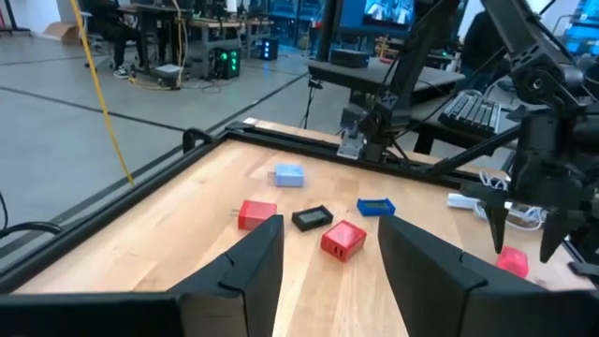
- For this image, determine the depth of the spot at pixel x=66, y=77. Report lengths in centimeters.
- 393.8 centimeters.
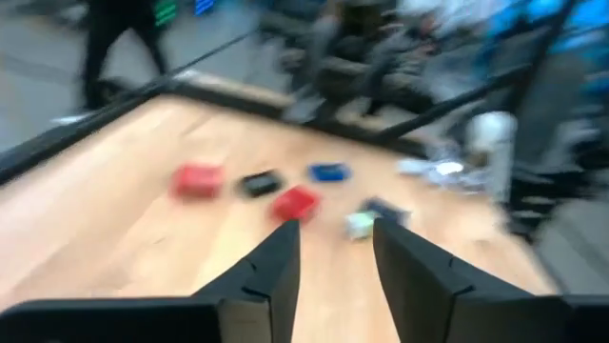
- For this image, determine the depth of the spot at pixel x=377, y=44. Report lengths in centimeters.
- 38.5 centimeters.
